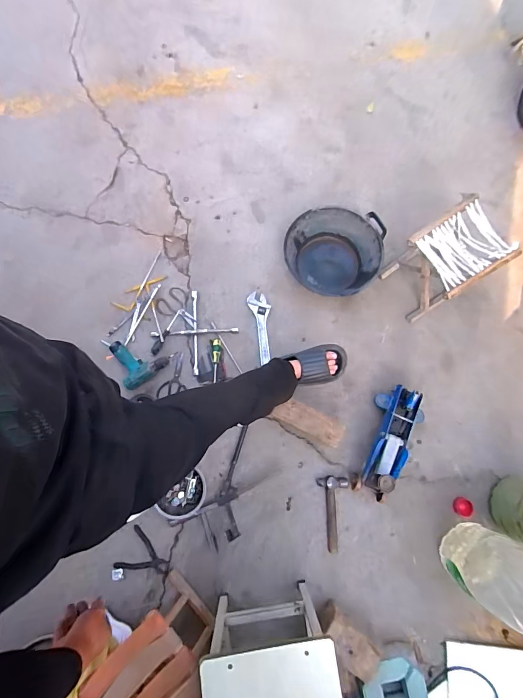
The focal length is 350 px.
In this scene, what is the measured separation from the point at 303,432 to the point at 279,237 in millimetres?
770

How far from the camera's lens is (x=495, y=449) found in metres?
1.292

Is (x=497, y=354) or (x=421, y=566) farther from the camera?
(x=497, y=354)

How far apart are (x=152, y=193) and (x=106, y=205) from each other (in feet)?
0.680

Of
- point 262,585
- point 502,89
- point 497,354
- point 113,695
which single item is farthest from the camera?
point 502,89

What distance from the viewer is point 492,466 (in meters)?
1.294

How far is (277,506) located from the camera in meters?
1.264

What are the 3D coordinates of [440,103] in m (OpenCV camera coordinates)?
(0.819, -1.121, 1.611)

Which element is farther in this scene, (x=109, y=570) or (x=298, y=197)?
(x=298, y=197)

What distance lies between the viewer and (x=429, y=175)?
1569 mm

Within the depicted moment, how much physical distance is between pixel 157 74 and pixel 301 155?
0.751m

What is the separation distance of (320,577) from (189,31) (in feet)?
7.888

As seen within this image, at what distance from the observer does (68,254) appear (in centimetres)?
147.7

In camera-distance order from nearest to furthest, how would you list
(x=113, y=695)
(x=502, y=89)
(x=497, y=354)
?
(x=113, y=695)
(x=497, y=354)
(x=502, y=89)

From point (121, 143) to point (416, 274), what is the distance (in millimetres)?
1394

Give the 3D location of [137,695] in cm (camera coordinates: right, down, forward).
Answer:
(-32.2, 90.1, 93.4)

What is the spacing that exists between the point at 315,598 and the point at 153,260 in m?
1.387

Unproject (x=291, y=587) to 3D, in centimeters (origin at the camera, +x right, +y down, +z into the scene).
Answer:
(9.9, 79.3, 119.5)

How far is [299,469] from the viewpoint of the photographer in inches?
50.57

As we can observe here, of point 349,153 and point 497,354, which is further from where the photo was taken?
point 349,153

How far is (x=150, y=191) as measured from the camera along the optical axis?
1.511 m

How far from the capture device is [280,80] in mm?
1615

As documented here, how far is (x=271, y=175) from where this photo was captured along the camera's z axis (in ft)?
5.044
